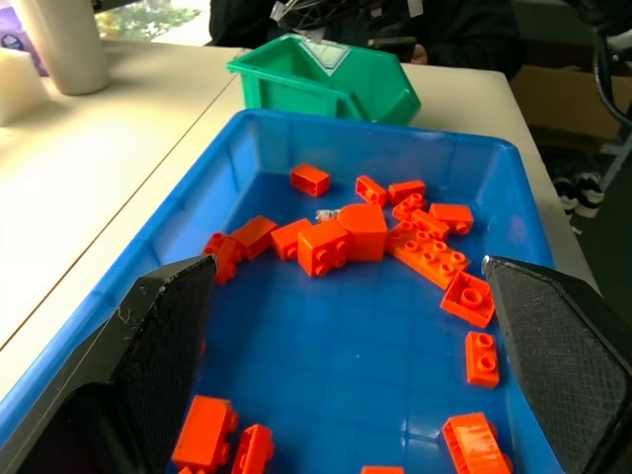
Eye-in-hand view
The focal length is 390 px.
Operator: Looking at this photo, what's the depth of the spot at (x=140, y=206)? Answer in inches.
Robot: 12.8 inches.
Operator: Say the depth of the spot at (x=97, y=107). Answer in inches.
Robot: 18.9 inches.
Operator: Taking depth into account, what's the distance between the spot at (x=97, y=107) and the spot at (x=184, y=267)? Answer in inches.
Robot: 19.6 inches.
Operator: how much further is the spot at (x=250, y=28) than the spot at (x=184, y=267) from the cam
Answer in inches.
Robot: 29.4 inches.
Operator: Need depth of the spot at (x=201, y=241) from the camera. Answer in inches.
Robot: 10.6 inches.
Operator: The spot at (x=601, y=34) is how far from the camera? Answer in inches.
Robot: 11.6 inches.
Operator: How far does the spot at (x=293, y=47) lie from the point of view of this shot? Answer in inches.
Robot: 18.0 inches.
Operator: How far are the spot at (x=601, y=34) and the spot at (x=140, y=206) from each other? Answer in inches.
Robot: 15.3 inches.
